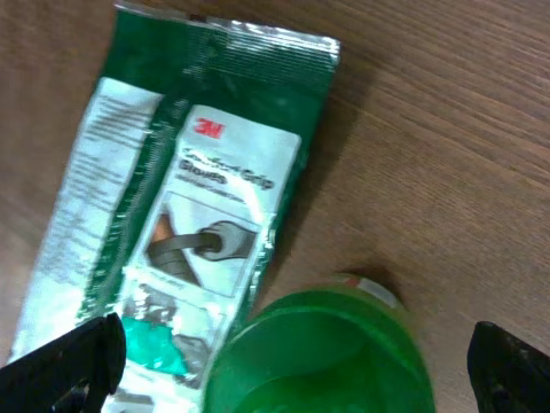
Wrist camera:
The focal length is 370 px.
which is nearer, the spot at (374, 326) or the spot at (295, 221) The spot at (374, 326).
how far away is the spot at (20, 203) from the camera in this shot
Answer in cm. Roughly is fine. Approximately 24 centimeters.
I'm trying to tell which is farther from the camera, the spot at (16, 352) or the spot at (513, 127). The spot at (16, 352).
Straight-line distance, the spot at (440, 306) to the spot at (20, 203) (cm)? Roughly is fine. Approximately 26 centimeters.
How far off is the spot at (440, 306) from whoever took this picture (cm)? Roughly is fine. Approximately 17 centimeters.
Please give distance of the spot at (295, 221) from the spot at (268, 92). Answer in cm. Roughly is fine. Approximately 7 centimeters.
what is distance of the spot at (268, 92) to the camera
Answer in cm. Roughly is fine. Approximately 18 centimeters.
